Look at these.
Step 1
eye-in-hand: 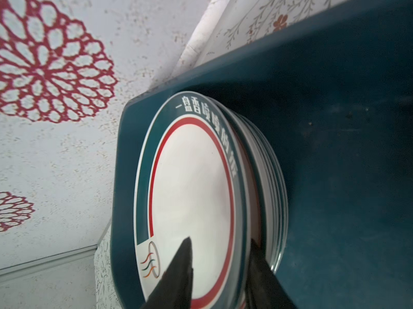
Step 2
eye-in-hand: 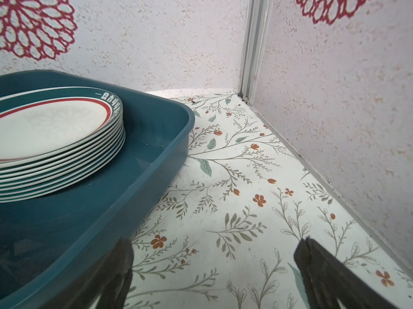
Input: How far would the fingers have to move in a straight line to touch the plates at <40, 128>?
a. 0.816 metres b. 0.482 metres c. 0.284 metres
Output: c.
